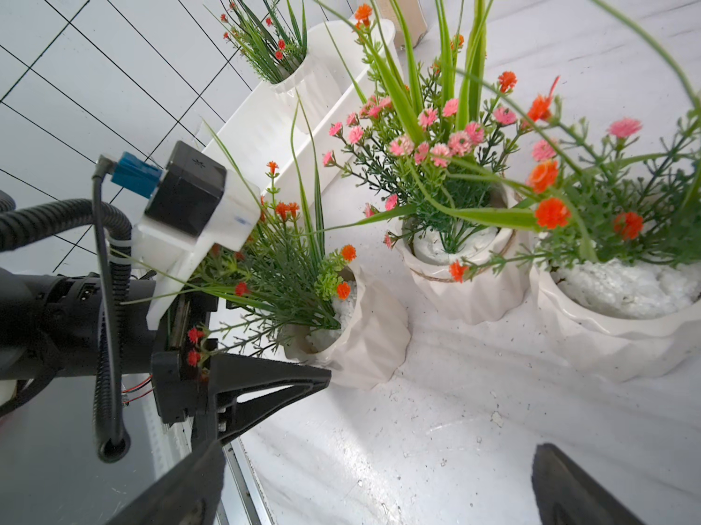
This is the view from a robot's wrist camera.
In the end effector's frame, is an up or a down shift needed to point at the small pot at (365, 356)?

Down

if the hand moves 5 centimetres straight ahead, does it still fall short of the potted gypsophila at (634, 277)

Yes

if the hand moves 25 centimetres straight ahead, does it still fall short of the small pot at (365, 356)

No

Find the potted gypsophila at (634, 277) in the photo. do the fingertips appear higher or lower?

Lower

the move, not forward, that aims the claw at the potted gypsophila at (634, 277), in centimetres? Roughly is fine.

Right by 13 centimetres; up by 2 centimetres

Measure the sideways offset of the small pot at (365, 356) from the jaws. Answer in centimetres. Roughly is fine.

Left by 1 centimetre

